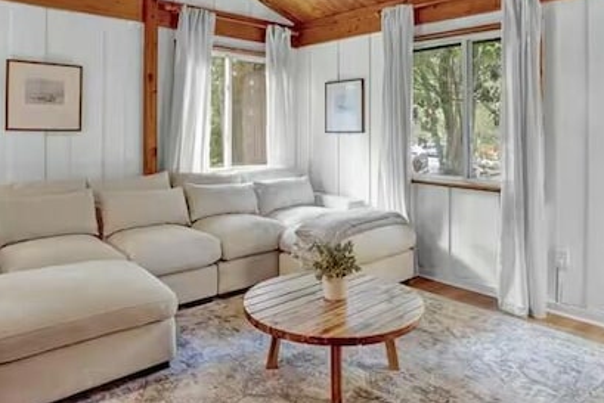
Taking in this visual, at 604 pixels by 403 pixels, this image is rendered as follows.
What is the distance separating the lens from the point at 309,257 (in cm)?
292

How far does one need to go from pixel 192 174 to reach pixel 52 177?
108 cm

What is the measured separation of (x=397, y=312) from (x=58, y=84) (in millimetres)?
3151

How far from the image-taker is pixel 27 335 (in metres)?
2.28

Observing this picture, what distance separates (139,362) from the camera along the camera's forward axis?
105 inches

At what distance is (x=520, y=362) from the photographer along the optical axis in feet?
9.41

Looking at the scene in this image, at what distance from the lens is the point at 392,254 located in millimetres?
4126

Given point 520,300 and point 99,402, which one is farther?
point 520,300

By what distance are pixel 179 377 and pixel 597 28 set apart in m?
3.30

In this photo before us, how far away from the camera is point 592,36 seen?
3.22 metres

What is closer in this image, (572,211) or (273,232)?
(572,211)

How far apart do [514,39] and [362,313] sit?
2251mm

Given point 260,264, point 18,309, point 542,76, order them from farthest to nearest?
1. point 260,264
2. point 542,76
3. point 18,309

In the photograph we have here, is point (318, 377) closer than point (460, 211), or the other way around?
point (318, 377)

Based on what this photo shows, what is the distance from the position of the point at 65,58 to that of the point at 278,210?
85.2 inches

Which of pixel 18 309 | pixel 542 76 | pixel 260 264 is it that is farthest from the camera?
pixel 260 264

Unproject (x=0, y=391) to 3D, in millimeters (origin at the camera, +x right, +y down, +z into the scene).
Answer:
(-1254, 787, 2273)

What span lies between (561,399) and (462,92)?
246 cm

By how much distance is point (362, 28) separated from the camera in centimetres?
474

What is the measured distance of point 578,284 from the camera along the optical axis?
3.52m

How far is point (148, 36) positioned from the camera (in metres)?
4.40

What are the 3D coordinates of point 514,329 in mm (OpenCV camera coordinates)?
(1376, 823, 3323)

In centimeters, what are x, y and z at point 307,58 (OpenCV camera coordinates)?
(7, -154, 538)
